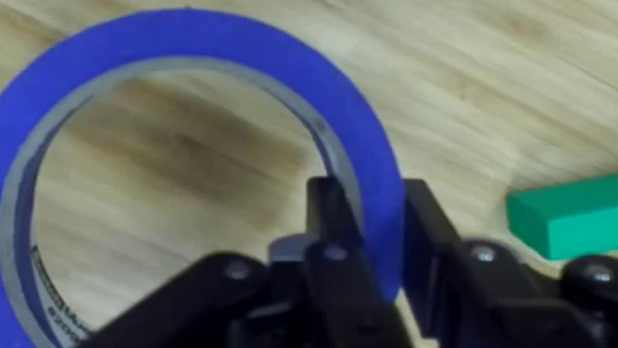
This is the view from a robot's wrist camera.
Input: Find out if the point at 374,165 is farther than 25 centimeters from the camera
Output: No.
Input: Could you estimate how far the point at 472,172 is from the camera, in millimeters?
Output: Approx. 240 millimeters.
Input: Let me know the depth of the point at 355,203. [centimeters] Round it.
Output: Approx. 16 centimeters.
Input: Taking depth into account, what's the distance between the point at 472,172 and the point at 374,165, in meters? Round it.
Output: Approx. 0.09 meters.
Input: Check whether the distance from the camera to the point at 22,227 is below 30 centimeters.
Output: Yes.
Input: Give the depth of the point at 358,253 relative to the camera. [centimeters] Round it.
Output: Approx. 13 centimeters.
